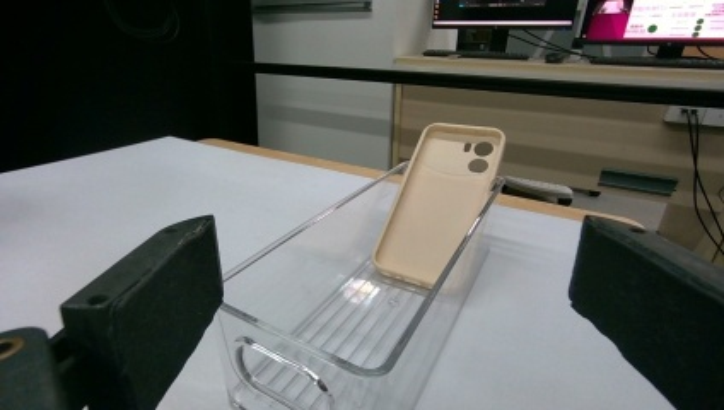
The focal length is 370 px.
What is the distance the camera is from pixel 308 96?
69.39 inches

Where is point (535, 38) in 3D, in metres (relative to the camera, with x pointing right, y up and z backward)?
(0.786, 0.748, -1.663)

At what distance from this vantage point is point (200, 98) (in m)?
1.624

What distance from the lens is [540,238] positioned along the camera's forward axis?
38.2 cm

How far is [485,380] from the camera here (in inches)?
8.56

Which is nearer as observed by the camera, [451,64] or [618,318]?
[618,318]

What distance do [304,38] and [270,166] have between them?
1257 mm

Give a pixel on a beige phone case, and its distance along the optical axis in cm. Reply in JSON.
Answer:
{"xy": [439, 202], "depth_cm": 33.3}

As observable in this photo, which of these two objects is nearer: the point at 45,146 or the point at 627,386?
the point at 627,386

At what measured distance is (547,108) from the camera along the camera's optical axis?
4.281ft

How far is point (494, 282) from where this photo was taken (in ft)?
1.015

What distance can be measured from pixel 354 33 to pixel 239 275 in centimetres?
151.7

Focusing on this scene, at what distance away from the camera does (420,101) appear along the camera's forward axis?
1.525 m

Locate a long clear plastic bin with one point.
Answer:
(342, 322)

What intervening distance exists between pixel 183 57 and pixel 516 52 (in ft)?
4.835

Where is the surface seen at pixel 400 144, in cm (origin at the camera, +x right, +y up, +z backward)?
(17.4, 26.5, -164.5)

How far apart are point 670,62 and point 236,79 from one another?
1.633 m

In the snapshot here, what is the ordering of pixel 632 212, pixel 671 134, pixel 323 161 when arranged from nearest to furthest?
1. pixel 323 161
2. pixel 671 134
3. pixel 632 212

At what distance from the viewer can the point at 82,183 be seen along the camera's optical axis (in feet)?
1.649
